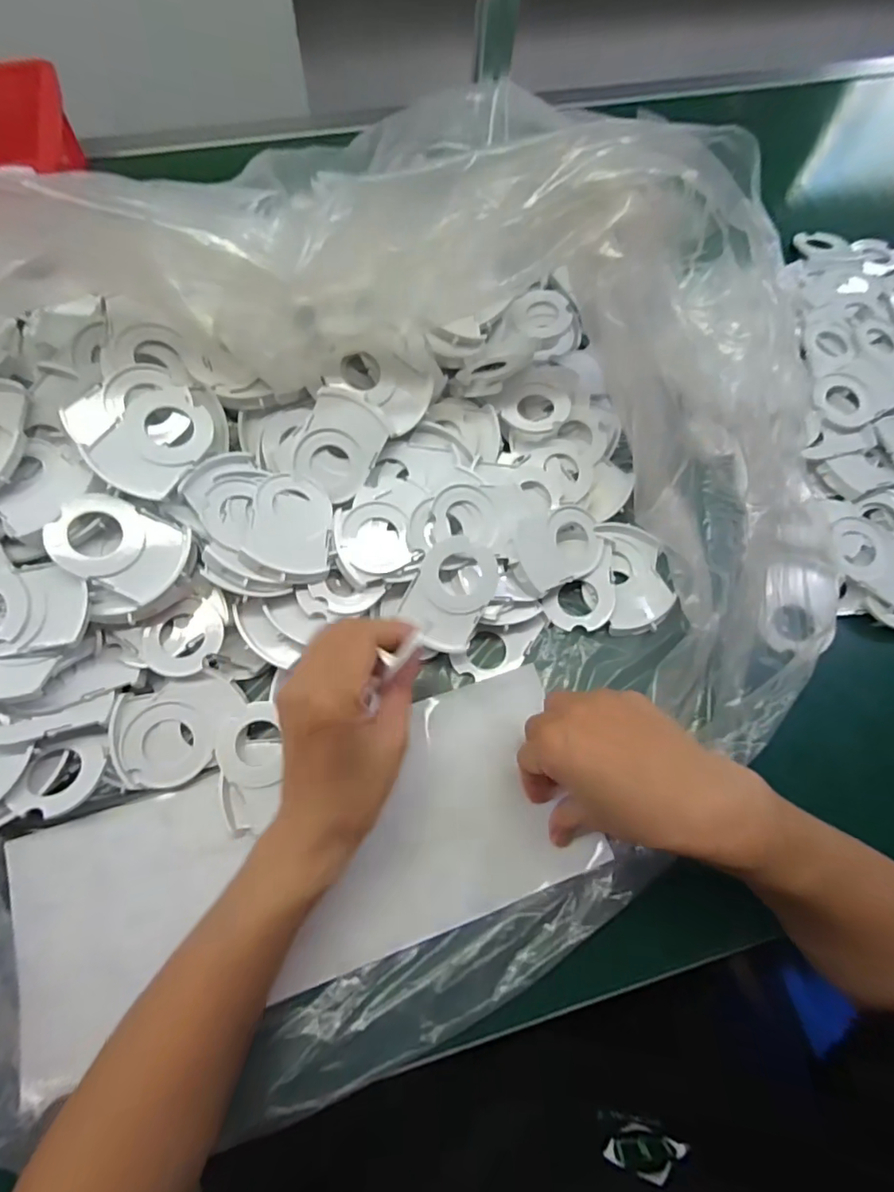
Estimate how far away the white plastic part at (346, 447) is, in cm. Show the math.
Opposite edges: (362, 400), (316, 486)
Physical size ≈ 7.1 cm
Apparent size = √((362 − 316)² + (486 − 400)²) = 98 px
Focal length ≈ 540 px
Distance from the camera = focal length × physical size / apparent size = 540 × 7.1 / 98 = 39.1 cm
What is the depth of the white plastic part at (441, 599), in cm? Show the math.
Opposite edges: (479, 545), (426, 647)
Physical size ≈ 8.1 cm
Apparent size = √((479 − 426)² + (647 − 545)²) = 115 px
Distance from the camera = focal length × physical size / apparent size = 540 × 8.1 / 115 = 38.0 cm
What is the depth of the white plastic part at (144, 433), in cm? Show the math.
Opposite edges: (91, 469), (210, 392)
Physical size ≈ 9.6 cm
Apparent size = √((210 − 91)² + (469 − 392)²) = 142 px
Distance from the camera = focal length × physical size / apparent size = 540 × 9.6 / 142 = 36.5 cm
